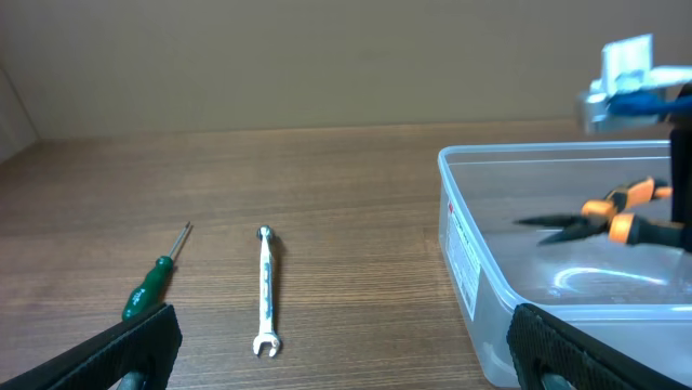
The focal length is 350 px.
in this photo, which way does the wrench at [267, 336] have to slide to end up at the pliers at [630, 231]: right or left?
=> right
in the frame, does the pliers at [630, 231] sit left or right of the green-handled screwdriver at [145, 294]?
=> right
Which way does the pliers at [630, 231] have to go in the picture to reach the wrench at [267, 336]? Up or down?
=> down
Vertically in the frame, which direction is the pliers at [630, 231] from the green-handled screwdriver at [145, 294]: down or up?
=> up
